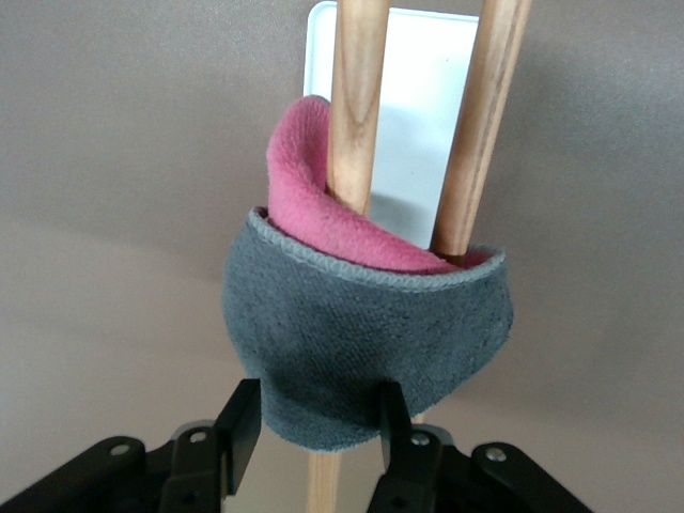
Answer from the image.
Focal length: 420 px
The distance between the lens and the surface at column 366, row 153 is 0.125 m.
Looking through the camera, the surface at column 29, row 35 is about 0.238 m away.
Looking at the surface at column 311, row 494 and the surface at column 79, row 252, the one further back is the surface at column 79, row 252.
